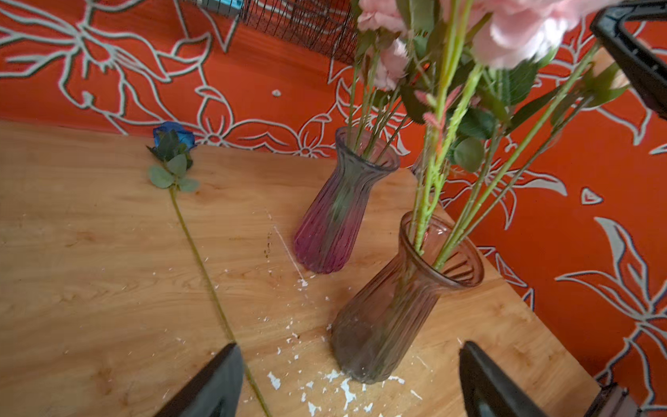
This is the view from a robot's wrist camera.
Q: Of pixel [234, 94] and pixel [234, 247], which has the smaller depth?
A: pixel [234, 247]
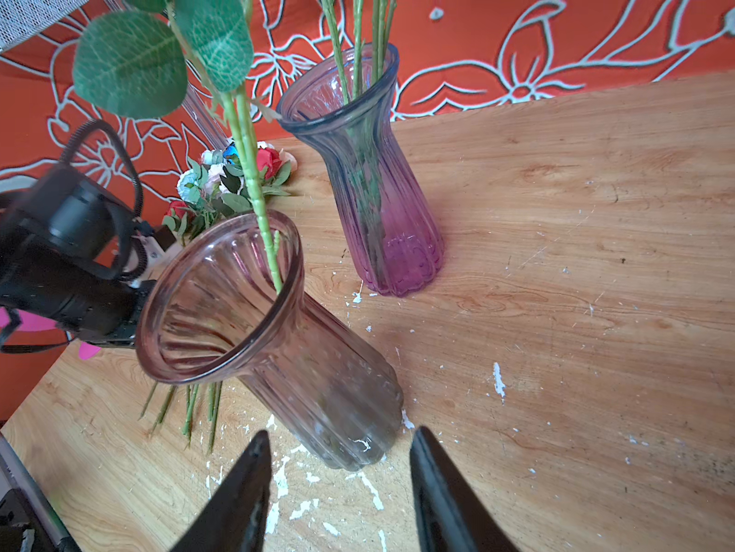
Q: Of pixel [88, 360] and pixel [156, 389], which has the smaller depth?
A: pixel [156, 389]
